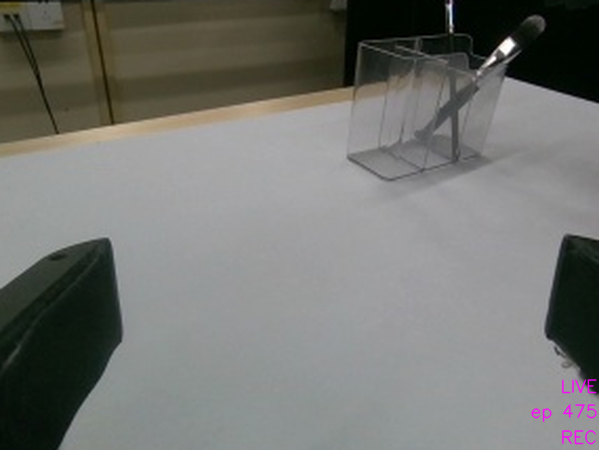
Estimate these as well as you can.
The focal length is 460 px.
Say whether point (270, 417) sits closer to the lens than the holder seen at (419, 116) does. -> yes
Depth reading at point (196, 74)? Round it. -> 158 cm
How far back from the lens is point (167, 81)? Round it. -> 153 cm
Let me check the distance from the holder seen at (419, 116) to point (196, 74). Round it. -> 138 cm
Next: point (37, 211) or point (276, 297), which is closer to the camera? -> point (276, 297)
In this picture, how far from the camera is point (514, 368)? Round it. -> 22 cm
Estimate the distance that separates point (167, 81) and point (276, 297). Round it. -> 145 cm
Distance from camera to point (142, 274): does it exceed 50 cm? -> no
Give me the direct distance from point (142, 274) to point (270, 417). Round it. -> 12 cm
